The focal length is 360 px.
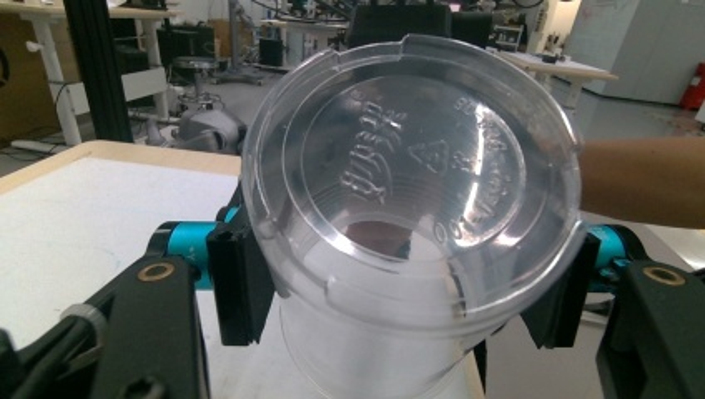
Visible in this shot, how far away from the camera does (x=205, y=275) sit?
8.3 centimetres

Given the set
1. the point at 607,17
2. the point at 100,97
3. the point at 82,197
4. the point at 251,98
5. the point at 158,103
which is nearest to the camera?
the point at 82,197

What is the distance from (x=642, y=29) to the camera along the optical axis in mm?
3734

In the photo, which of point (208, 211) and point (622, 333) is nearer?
point (622, 333)

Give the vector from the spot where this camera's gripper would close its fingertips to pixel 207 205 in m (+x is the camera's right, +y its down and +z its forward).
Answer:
(-0.186, -0.001, 0.323)

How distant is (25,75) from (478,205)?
266.9 cm

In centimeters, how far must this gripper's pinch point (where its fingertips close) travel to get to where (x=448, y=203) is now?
3.5

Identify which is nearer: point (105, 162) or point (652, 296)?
point (652, 296)

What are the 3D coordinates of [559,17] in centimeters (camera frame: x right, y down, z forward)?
(239.0, -210.8, 413.7)

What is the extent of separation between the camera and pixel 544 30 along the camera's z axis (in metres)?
4.191

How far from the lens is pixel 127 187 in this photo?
45.6 centimetres

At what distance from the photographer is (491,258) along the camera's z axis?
0.242 ft

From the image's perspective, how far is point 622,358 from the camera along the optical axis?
69 mm

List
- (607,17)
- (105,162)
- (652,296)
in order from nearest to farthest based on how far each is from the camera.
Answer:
(652,296), (105,162), (607,17)

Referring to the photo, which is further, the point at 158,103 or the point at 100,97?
the point at 158,103

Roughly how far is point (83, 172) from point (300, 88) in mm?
523

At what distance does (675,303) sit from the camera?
0.201 feet

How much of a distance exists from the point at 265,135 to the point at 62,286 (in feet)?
1.046

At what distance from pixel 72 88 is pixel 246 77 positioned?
2.355m

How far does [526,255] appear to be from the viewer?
7.3 cm

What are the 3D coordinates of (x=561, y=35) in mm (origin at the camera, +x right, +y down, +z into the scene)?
(2455, -1932, 4216)

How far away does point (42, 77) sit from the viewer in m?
2.016

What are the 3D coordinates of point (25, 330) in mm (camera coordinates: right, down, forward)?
(-235, 94, 258)

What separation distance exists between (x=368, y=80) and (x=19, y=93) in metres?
2.624

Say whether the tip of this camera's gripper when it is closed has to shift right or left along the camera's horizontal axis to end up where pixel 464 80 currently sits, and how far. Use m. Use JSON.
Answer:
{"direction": "right", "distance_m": 0.019}

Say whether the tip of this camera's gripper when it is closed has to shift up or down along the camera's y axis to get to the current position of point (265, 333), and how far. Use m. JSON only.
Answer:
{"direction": "down", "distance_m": 0.096}

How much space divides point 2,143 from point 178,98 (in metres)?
1.127
